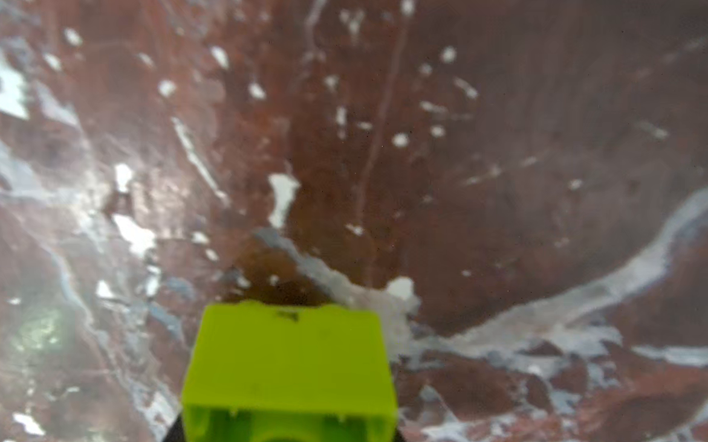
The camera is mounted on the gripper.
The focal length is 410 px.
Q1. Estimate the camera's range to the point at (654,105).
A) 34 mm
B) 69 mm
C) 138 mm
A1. B) 69 mm

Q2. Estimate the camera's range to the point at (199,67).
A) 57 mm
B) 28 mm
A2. A) 57 mm

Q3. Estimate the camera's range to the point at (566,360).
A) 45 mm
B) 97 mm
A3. B) 97 mm

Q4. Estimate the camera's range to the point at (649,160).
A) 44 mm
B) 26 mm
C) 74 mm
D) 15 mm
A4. C) 74 mm

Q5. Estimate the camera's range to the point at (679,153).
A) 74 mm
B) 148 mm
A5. A) 74 mm

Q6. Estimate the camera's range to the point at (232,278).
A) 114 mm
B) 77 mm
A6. B) 77 mm

